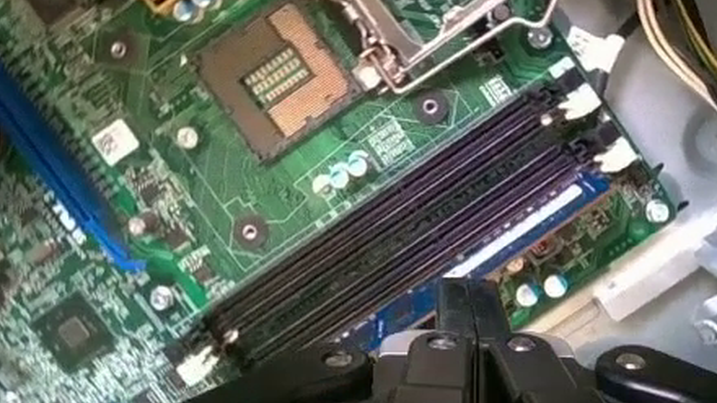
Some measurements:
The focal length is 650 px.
- Starting at the ram in the picture, which horizontal direction leads toward the CPU socket, left or right?
= left
- In a list sorted by decreasing x-coordinate, would an object exactly at the image centre come after or before the ram?
= after
